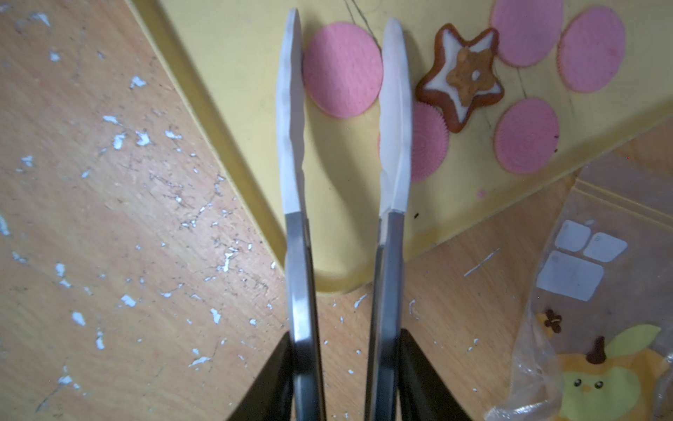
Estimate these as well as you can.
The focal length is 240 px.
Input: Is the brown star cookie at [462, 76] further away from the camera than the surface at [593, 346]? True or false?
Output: False.
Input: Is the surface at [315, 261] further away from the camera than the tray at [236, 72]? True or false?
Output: True.
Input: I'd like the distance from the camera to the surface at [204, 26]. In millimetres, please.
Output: About 116 millimetres from the camera.
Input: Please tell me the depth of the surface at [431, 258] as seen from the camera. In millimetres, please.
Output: I'd estimate 161 millimetres.
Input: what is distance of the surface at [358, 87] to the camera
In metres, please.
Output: The surface at [358, 87] sits about 0.130 metres away.
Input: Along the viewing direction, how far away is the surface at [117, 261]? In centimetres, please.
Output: The depth is 13.4 centimetres.
